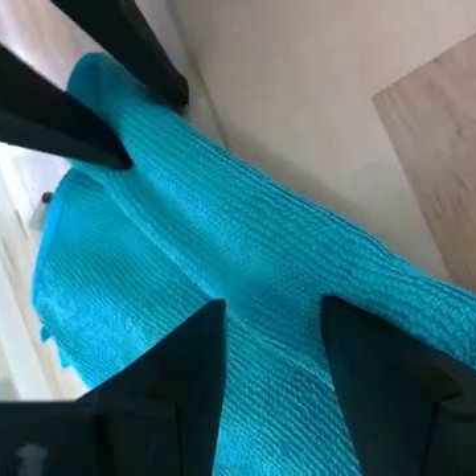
Operator: The teal towel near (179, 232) right of the gripper?
Options: No | Yes
Robot: No
